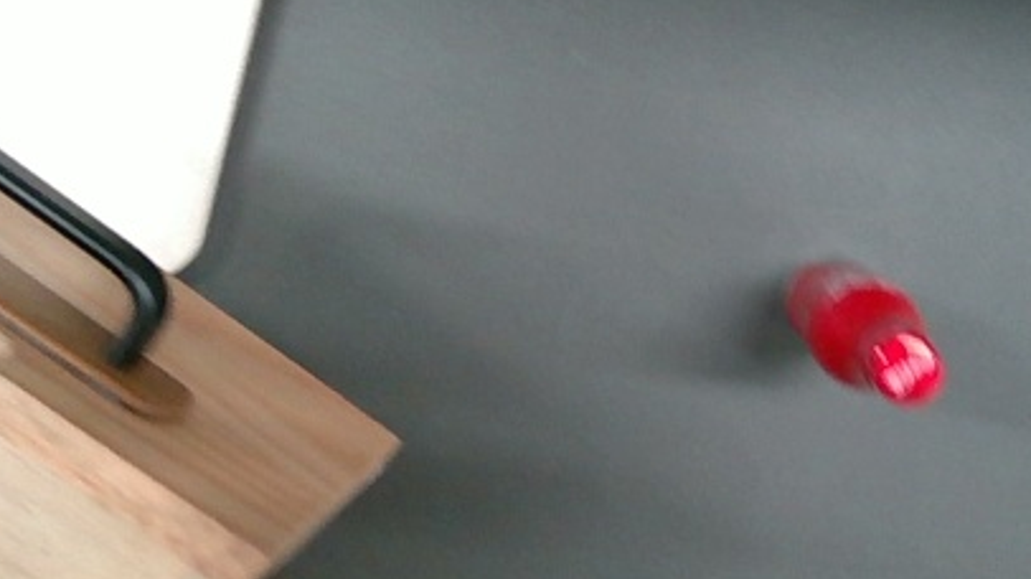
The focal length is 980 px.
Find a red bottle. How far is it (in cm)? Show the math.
Location: (862, 326)
Edge pixels: (829, 372), (905, 297)
Apparent size = √((905 - 829)² + (372 - 297)²) = 107 px
Physical size ≈ 4.8 cm
Depth = focal length × physical size / apparent size = 980 × 4.8 / 107 = 44.0 cm
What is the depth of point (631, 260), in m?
0.568
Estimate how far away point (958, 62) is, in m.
0.558
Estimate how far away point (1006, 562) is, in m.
0.599
